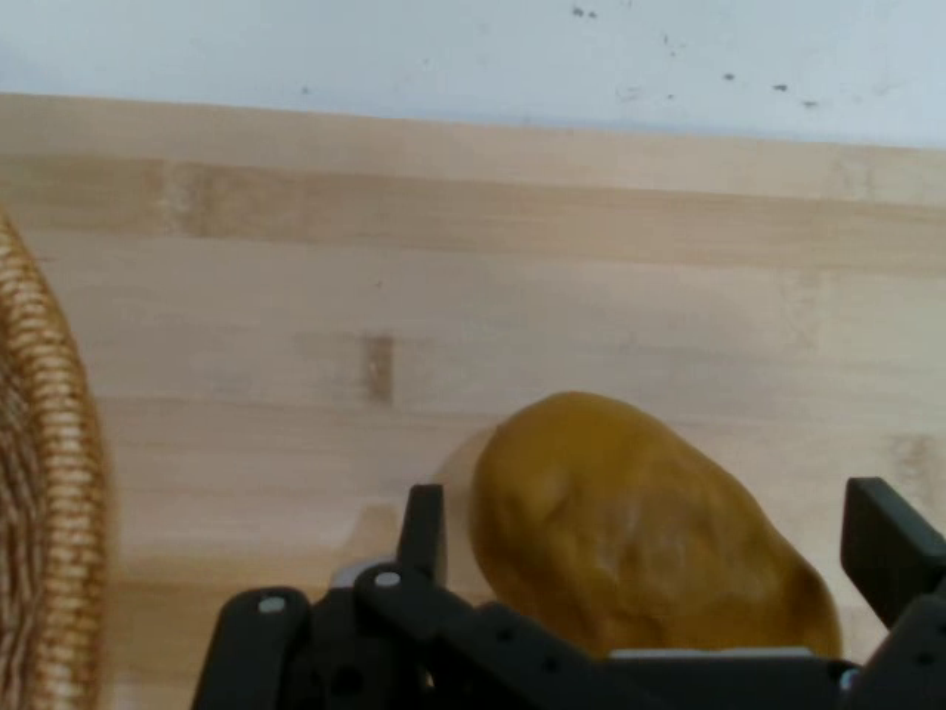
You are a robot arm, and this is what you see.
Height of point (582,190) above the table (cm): 0.0
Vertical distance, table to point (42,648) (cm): 7.7
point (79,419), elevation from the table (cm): 7.5
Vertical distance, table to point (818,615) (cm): 5.0
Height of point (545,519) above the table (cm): 5.2
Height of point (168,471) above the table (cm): 0.0
